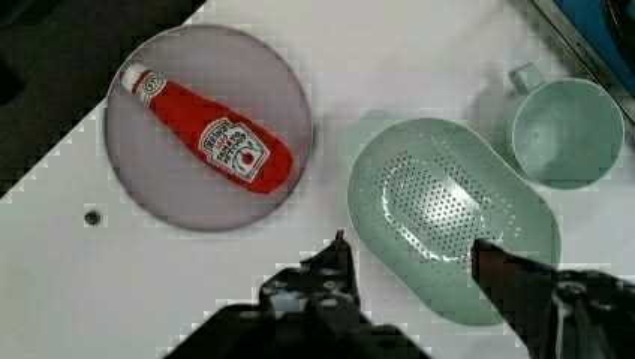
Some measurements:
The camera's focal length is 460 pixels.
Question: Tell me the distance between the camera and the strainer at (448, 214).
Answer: Approx. 53.5 cm

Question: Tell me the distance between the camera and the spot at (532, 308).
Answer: Approx. 13.9 cm

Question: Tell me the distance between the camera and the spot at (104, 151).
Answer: Approx. 55.6 cm

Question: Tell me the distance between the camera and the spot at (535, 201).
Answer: Approx. 49.9 cm

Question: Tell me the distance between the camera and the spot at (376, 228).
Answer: Approx. 53.0 cm

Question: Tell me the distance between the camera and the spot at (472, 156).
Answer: Approx. 50.9 cm

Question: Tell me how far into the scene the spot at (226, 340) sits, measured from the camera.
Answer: Approx. 9.4 cm

